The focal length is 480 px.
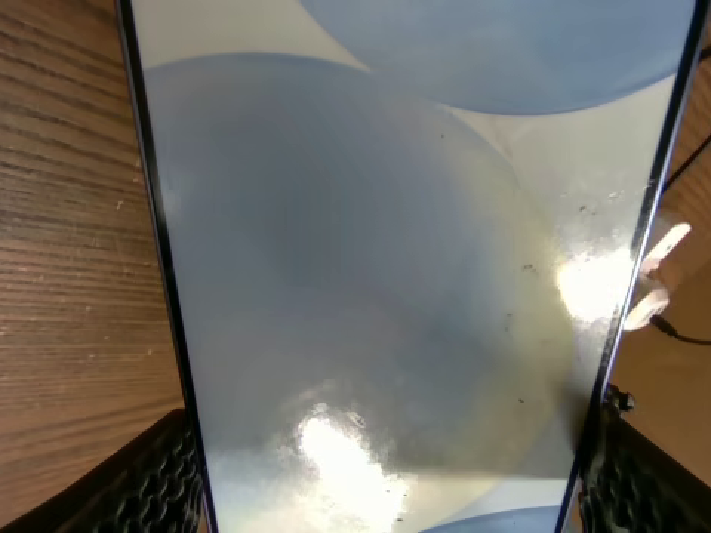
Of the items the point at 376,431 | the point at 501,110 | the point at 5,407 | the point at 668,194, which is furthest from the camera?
the point at 668,194

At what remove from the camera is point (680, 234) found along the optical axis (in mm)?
426

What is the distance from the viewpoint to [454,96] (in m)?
0.064

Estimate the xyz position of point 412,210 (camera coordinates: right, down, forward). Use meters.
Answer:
(0.008, -0.008, 0.071)

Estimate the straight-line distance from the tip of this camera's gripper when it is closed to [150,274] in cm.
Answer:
11.3

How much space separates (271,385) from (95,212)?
0.096 meters

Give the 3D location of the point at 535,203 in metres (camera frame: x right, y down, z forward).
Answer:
(0.026, -0.009, 0.069)

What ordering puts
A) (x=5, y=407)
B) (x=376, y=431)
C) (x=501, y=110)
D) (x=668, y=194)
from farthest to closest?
(x=668, y=194), (x=5, y=407), (x=376, y=431), (x=501, y=110)

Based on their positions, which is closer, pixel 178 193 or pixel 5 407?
pixel 178 193

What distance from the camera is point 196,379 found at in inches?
3.36

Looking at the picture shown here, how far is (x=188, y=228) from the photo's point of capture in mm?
75

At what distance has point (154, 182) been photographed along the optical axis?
0.073 m

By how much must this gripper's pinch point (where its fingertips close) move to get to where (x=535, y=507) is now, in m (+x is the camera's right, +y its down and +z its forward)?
(0.034, 0.015, 0.001)

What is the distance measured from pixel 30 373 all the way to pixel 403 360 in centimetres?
15.9

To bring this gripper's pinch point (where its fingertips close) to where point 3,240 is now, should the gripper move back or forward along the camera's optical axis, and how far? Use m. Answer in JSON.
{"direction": "forward", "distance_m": 0.043}

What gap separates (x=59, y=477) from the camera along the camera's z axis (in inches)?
8.97

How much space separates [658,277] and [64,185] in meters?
0.680

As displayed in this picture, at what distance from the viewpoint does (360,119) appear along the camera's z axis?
67 mm

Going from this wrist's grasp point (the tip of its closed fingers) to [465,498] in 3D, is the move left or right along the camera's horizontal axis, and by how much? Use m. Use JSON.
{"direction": "right", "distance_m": 0.020}

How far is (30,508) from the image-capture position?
232 mm

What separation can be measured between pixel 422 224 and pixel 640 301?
0.427 meters

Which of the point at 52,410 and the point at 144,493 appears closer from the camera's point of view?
the point at 144,493

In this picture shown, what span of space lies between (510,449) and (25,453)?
0.208 meters

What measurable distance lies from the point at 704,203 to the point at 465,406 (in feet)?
1.801

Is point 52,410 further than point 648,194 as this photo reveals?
Yes

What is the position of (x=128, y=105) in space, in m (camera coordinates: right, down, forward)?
(-0.061, -0.043, 0.131)

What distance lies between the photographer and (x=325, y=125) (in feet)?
0.222
